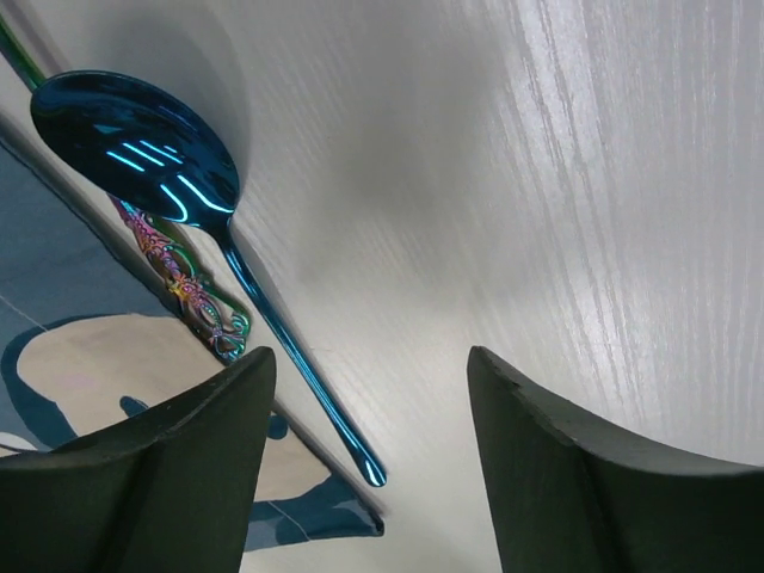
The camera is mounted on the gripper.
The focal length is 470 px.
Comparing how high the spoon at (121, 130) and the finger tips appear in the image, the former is higher.
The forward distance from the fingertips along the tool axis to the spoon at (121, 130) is 16 millimeters.
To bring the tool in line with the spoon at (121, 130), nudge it left.
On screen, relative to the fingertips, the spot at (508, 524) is lower.
